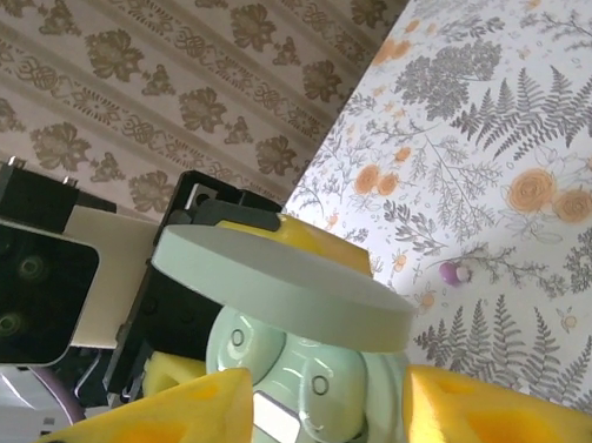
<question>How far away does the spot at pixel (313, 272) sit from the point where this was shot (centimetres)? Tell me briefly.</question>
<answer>Looks like 9.2 cm.</answer>
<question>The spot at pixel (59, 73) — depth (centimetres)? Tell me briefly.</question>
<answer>Somewhere near 59.6 cm.</answer>
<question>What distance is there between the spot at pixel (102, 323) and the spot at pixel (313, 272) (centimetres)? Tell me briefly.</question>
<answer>Straight line: 11.6 cm.</answer>
